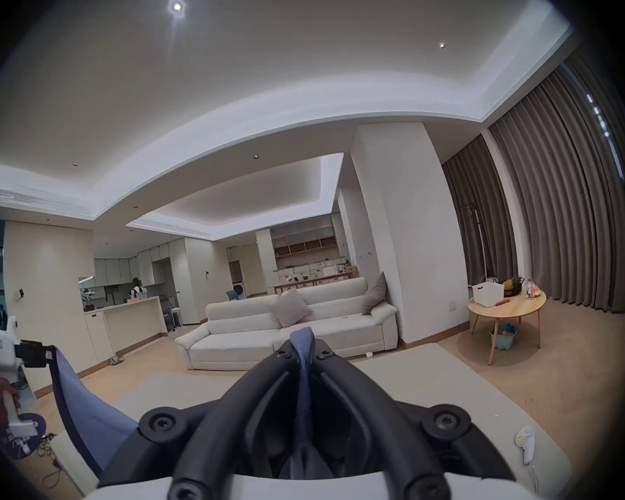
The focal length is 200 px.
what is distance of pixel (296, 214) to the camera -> 5.12 m.
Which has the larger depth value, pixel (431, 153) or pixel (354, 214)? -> Pixel (354, 214).
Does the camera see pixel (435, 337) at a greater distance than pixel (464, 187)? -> No.
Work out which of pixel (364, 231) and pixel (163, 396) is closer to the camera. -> Pixel (163, 396).
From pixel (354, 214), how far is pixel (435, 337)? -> 2.72 m.
